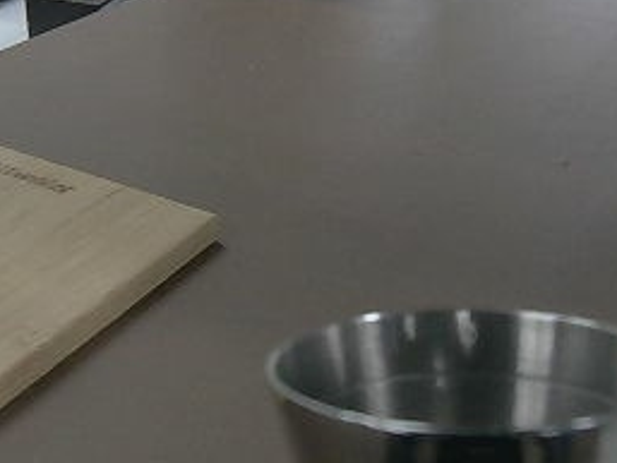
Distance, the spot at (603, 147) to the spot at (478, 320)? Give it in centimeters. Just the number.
64.6
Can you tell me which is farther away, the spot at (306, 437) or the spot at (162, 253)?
spot at (162, 253)
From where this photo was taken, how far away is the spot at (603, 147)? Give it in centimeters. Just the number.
76.8
